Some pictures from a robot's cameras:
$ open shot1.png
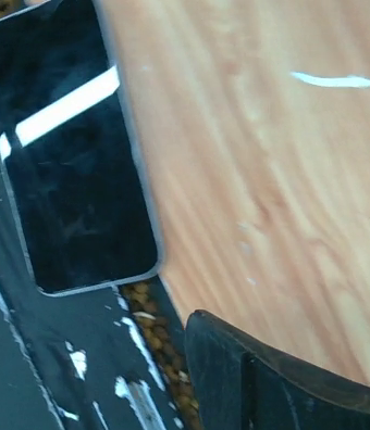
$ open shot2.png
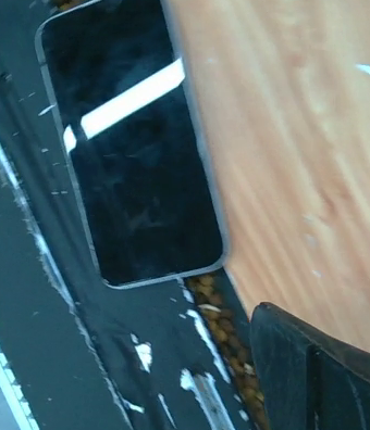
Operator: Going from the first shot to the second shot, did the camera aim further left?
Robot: yes
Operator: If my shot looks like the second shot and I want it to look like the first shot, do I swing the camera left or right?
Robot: right
